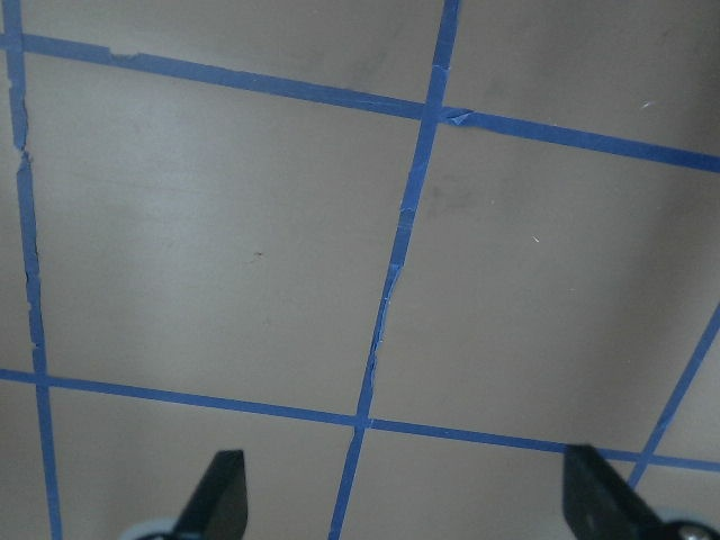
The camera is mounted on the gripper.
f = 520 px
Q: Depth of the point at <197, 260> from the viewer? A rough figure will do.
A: 14 in
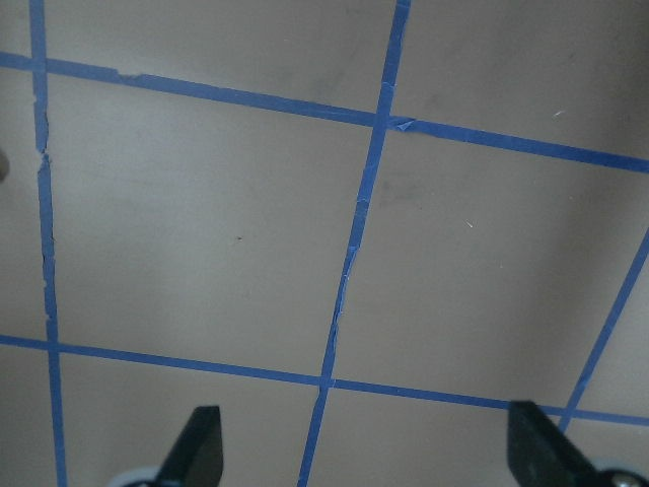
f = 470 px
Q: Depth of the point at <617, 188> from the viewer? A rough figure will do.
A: 14 in
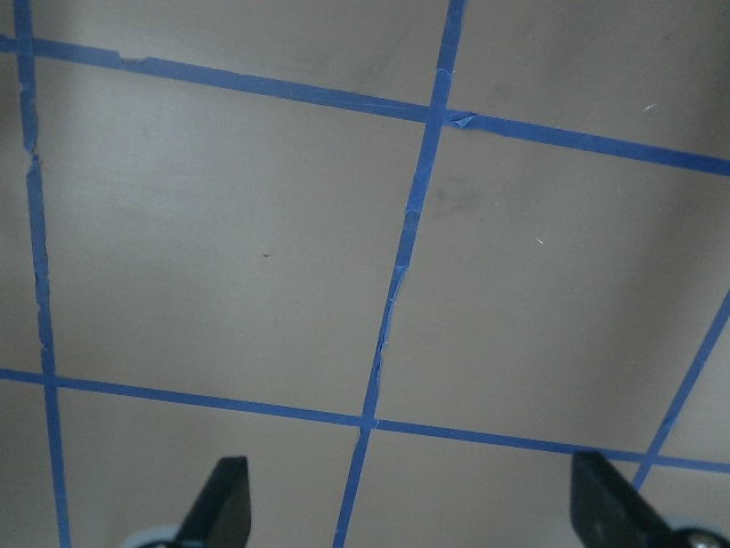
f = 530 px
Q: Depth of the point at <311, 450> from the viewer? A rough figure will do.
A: 17 in
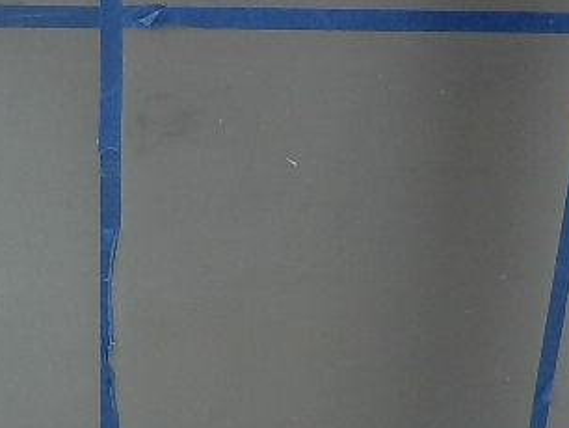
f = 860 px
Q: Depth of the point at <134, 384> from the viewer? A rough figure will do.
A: 17 in
